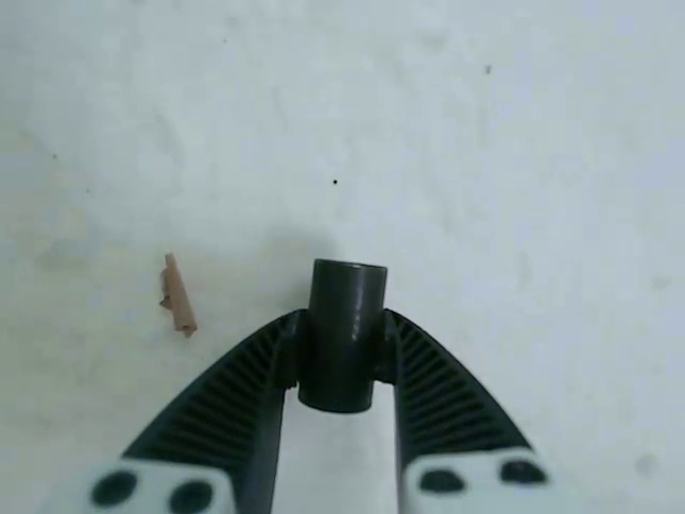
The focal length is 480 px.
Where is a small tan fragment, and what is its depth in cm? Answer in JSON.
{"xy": [177, 295], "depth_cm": 13.0}
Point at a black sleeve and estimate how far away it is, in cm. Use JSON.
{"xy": [343, 337], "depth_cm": 11.5}
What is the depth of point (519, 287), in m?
0.138
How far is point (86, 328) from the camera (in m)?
0.130
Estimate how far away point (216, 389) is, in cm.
9.7
